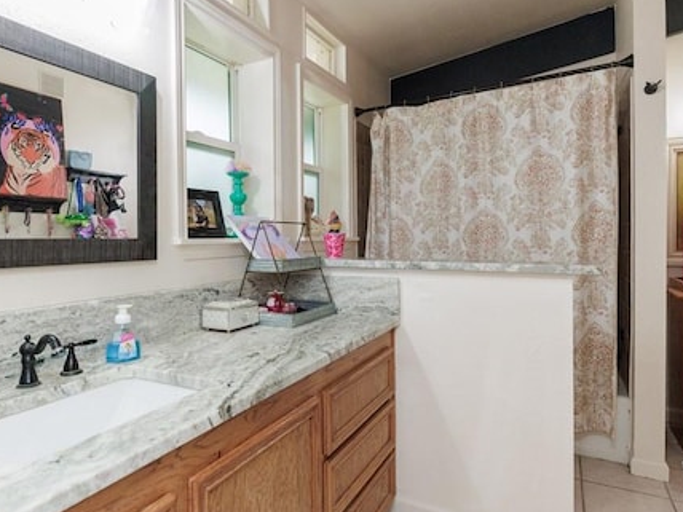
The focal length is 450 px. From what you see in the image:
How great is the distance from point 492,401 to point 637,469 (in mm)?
1161

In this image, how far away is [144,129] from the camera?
4.75ft

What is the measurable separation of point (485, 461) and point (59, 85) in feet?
6.39

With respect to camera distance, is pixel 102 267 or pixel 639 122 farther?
pixel 639 122

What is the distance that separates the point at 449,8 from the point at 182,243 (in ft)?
7.17

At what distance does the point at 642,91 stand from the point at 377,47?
1.61 metres

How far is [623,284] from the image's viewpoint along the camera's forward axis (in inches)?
103

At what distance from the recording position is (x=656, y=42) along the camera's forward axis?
2231 mm

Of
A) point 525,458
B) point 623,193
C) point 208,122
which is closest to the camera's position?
point 525,458

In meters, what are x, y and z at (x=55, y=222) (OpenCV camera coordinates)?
(-0.79, -0.09, 1.18)

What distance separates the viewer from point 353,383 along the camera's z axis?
151 centimetres

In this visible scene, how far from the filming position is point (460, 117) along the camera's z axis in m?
2.70

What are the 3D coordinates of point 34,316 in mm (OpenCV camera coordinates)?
(-804, 158, 1113)

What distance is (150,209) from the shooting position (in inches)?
57.8

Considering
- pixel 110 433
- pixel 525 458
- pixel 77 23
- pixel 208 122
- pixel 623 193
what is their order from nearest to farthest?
pixel 110 433, pixel 77 23, pixel 525 458, pixel 208 122, pixel 623 193

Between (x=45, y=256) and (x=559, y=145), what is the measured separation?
94.8 inches

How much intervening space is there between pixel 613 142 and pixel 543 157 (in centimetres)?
32

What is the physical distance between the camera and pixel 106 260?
1308 mm

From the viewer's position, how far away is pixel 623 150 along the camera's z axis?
2593 millimetres

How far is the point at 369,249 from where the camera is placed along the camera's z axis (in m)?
3.04

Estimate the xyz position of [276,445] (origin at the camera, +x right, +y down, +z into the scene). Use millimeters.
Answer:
(-165, 473, 1108)

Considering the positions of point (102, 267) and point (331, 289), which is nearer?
point (102, 267)

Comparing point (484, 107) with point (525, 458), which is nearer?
point (525, 458)
